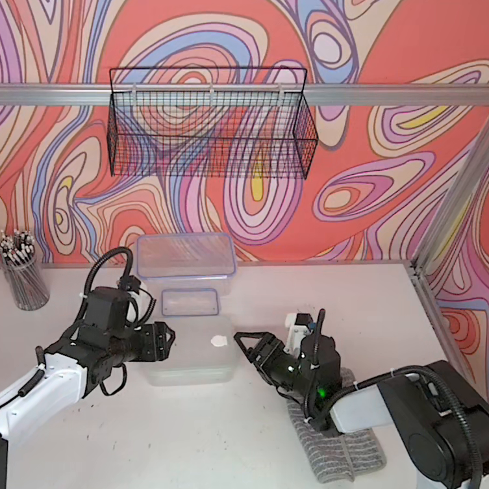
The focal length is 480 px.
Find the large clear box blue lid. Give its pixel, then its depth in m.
(162, 260), 1.249 m
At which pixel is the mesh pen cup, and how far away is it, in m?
(30, 289), 1.093 m
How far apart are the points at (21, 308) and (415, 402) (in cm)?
86.9
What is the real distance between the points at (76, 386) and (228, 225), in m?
0.694
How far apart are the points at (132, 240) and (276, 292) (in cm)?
37.8
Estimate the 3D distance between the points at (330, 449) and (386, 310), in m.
0.410
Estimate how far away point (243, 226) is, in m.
1.185
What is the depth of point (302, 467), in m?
0.888
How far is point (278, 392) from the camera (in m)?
0.868
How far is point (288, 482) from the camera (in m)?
0.873
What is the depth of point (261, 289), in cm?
119.0
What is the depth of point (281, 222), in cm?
117.5
